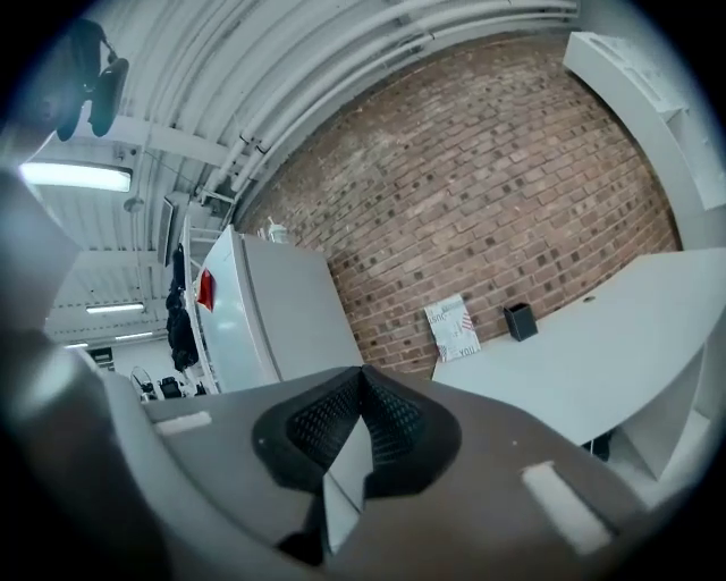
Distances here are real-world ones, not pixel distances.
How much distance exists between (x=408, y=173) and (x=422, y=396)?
992mm

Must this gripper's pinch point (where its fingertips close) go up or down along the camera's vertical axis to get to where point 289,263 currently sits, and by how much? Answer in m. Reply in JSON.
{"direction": "up", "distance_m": 0.143}

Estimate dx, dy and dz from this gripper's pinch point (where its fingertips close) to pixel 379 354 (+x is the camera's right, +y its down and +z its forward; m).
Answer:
(0.092, 0.344, 0.816)

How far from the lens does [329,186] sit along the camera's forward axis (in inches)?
40.70

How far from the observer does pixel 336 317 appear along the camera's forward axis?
2.789ft

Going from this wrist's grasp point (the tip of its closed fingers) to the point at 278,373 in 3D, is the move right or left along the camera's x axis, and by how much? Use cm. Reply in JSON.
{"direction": "left", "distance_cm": 25.4}

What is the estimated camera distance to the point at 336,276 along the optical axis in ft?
3.403

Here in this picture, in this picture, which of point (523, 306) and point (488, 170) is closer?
point (523, 306)

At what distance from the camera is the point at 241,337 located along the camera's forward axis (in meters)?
0.461

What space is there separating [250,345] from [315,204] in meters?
0.979

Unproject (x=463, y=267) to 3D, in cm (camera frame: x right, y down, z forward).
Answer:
(45.0, -7.8, 71.5)

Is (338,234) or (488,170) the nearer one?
(488,170)

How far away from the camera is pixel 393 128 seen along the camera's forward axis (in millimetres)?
809

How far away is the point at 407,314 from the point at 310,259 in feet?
1.887

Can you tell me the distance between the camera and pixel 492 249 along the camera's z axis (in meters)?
0.649

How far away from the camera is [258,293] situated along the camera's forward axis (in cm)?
51.4

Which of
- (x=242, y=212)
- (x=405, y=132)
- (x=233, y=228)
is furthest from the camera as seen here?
(x=242, y=212)

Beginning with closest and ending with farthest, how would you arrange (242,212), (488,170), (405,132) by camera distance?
(488,170) < (405,132) < (242,212)

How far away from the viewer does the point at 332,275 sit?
3.443ft

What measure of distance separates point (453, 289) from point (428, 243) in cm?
25.0

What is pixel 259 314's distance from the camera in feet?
1.607

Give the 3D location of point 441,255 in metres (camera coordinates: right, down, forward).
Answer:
(0.363, -0.134, 0.758)

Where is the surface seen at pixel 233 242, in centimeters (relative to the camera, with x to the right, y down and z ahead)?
(-44.3, -14.2, 48.7)

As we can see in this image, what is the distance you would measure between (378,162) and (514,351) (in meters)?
1.123

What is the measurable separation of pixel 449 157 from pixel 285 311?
103.6 centimetres

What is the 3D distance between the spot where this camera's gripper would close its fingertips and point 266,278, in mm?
581

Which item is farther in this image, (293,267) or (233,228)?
(293,267)
